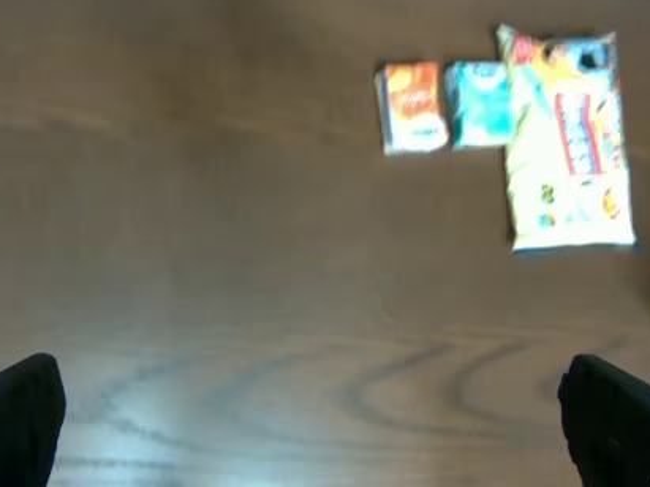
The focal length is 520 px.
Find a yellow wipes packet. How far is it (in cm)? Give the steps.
Location: (568, 173)
Endpoints: (560, 39), (573, 244)
Apparent size = sqrt((573 - 560)^2 + (244 - 39)^2) = 205 px
Actual size ≈ 19.0 cm
Depth = focal length * actual size / apparent size = 520 * 19.0 / 205 = 48.2 cm
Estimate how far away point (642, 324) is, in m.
0.510
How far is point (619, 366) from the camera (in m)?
0.498
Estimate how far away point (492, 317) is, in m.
0.474
